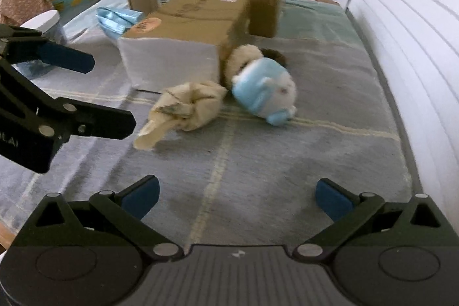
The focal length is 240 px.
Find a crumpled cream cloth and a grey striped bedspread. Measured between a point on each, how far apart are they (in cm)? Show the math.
Crumpled cream cloth: pixel (185, 107), depth ≈ 17.6 cm
Grey striped bedspread: pixel (280, 160), depth ≈ 17.0 cm
Difference across the image ≈ 7.8 cm
Depth difference = 17.6 − 17.0 = 0.6 cm
Total distance = √(difference across the image² + depth difference²) = √(7.8² + 0.6²) = 7.8 cm
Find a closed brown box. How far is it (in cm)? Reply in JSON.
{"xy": [181, 45], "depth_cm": 18.1}
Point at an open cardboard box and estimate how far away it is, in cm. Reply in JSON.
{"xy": [267, 12], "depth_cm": 27.5}
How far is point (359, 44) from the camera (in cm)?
29.8
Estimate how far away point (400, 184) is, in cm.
15.1
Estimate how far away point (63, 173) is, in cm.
15.7
